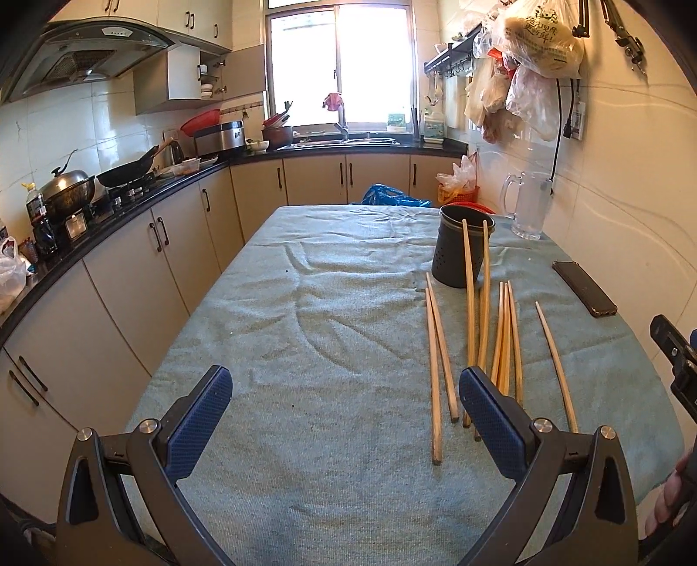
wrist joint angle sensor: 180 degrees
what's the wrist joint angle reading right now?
180 degrees
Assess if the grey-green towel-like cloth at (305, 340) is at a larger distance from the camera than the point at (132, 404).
no
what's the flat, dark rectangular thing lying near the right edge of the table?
a phone
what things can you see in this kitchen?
there's a cloth-covered table with chopsticks, a dark cup, a clear pitcher and a phone, plus cabinets, pans, a range hood, plastic bags and a window.
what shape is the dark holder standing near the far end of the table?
roughly cylindrical, like a cup
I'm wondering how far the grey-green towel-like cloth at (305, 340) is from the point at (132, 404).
It comes to 91.5 cm.
